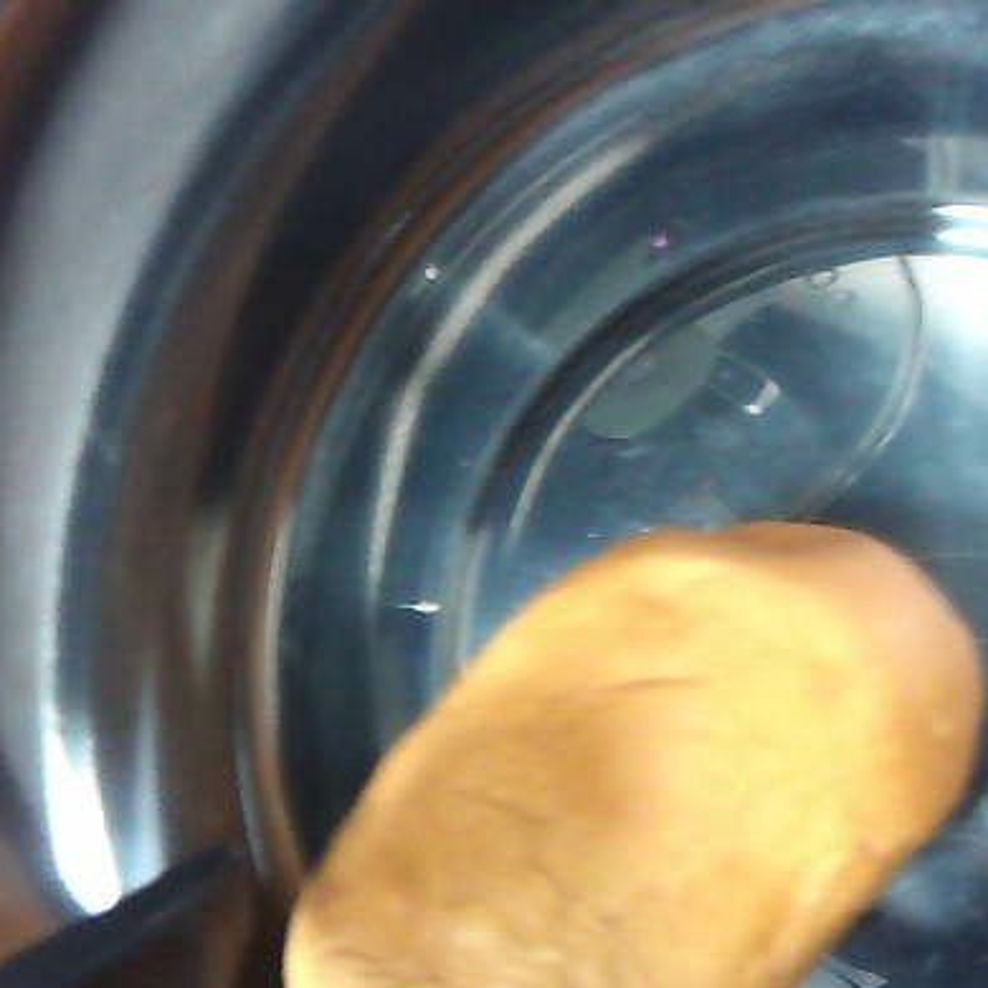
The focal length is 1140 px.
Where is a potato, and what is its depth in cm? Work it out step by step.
Location: (629, 839)
Edge pixels: (457, 682), (796, 987)
Apparent size = √((796 − 457)² + (987 − 682)²) = 456 px
Physical size ≈ 4.5 cm
Distance = focal length × physical size / apparent size = 1140 × 4.5 / 456 = 11.2 cm
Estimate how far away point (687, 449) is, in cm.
16.5
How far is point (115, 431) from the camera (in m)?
0.148
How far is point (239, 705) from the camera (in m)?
0.169
